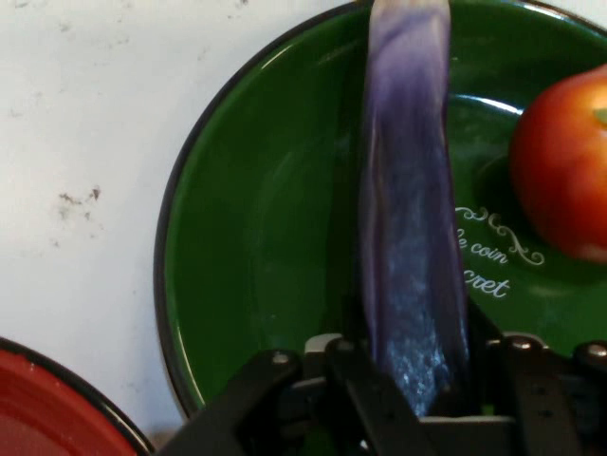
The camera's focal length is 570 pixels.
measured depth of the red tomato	19.6 cm.
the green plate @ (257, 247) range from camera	23.5 cm.
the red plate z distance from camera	19.1 cm.
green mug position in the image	Green mug not found.
